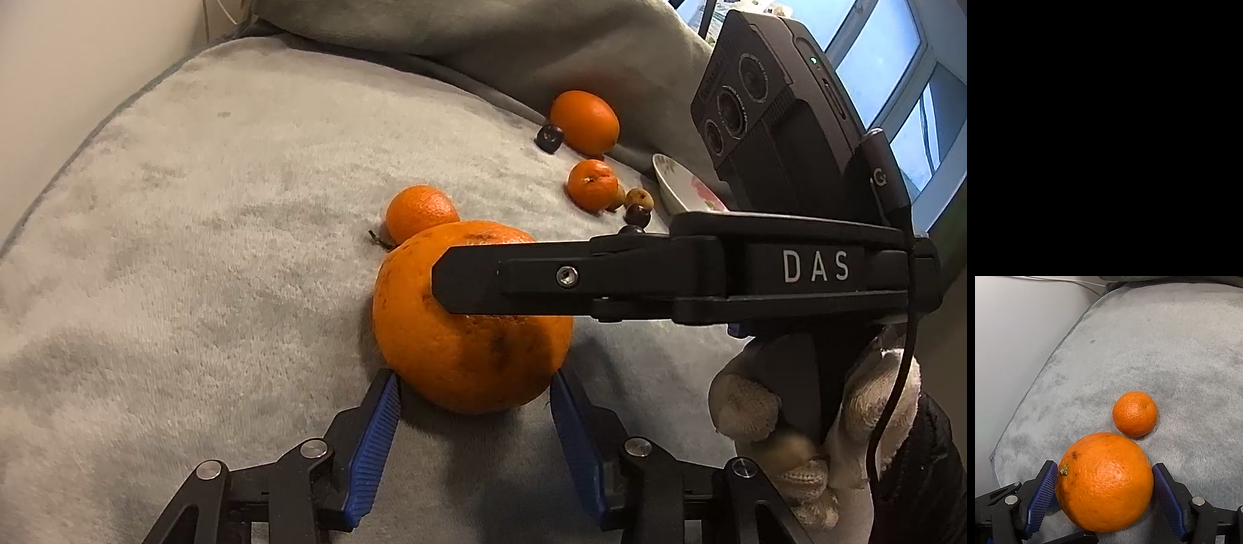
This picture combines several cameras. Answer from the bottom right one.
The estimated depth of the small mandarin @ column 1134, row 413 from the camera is 13.0 cm.
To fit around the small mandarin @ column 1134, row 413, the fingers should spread 3.6 cm.
